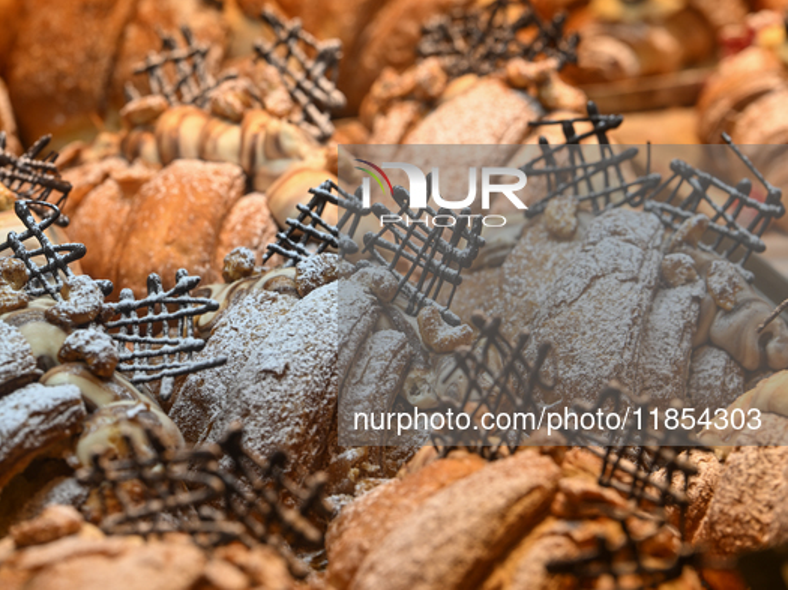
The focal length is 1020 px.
please estimate depth for the chocolate drizzle on pastry at pixel (x=207, y=496)
I need it in inches. Round it.
approx. 11 inches
Distance of the baked pastry at pixel (x=158, y=218) relative to the chocolate drizzle on pastry at pixel (x=207, y=496) in inches? Round it.
approx. 7 inches
I'd like the distance from the camera to the surface at (x=93, y=368). I need it in inches. Round it.
approx. 12 inches
How far from the camera would you say the baked pastry at pixel (x=158, y=218) is in inches? Round it.
approx. 17 inches
distance camera the surface at (x=634, y=257)
I need it in inches. Round it.
approx. 14 inches
Give me the range from the camera to the surface at (x=290, y=367). I need it in inches. Round it.
approx. 13 inches
